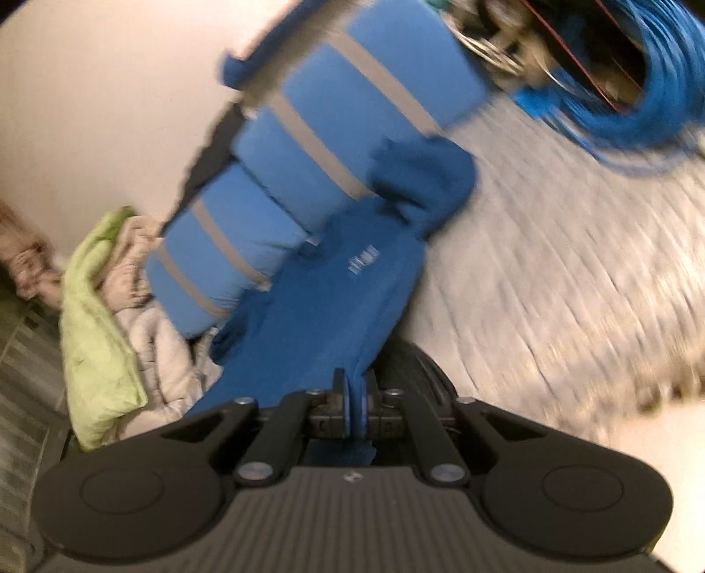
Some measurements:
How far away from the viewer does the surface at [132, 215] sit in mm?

1164

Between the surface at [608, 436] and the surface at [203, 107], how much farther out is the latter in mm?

703

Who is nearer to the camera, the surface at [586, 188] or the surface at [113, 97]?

surface at [586, 188]

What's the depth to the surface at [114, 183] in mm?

1088

